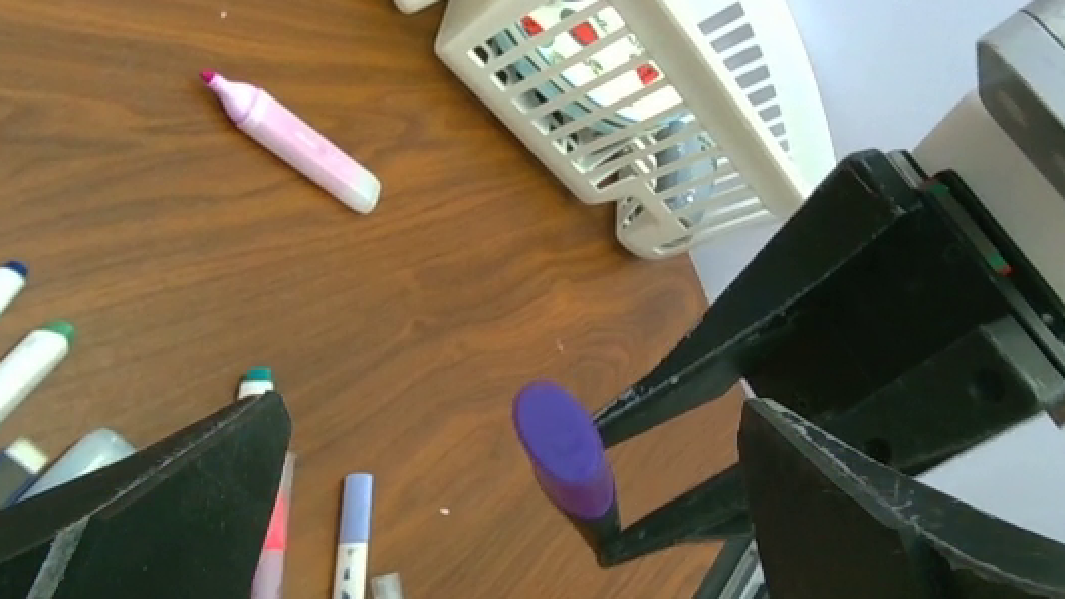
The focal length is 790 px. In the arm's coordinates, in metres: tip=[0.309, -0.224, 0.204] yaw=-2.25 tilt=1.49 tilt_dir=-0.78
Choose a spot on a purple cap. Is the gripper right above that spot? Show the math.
Purple cap: at (555, 431)
Where the gripper would land: (63, 582)
Offset right in the picture ≈ 0.021 m
Offset up in the picture ≈ 0.006 m
Picture right, in the arm's axes = (cos(yaw), sin(yaw)) = (cos(-2.25), sin(-2.25)) = (-0.628, -0.778)
Picture up, in the arm's axes = (-sin(yaw), cos(yaw)) = (0.778, -0.628)
Move = offset right * picture right + offset up * picture up = 0.021 * (-0.628, -0.778) + 0.006 * (0.778, -0.628) = (-0.009, -0.020) m
Target = tip + move = (0.309, -0.224) + (-0.009, -0.020) = (0.300, -0.244) m
Length of the move = sqrt((-0.009)^2 + (-0.020)^2) = 0.022 m
Lined up (within 0.02 m)? 0.022 >= 0.02, so no
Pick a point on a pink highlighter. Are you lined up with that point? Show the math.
Pink highlighter: at (252, 109)
Where the gripper would land: (63, 582)
Offset right in the picture ≈ 0.007 m
Offset up in the picture ≈ 0.210 m
Picture right, in the arm's axes = (cos(yaw), sin(yaw)) = (cos(-2.25), sin(-2.25)) = (-0.628, -0.778)
Picture up, in the arm's axes = (-sin(yaw), cos(yaw)) = (0.778, -0.628)
Move = offset right * picture right + offset up * picture up = 0.007 * (-0.628, -0.778) + 0.210 * (0.778, -0.628) = (0.159, -0.137) m
Target = tip + move = (0.309, -0.224) + (0.159, -0.137) = (0.468, -0.361) m
Length of the move = sqrt(0.159^2 + (-0.137)^2) = 0.210 m
Lined up (within 0.02 m)? 0.210 >= 0.02, so no
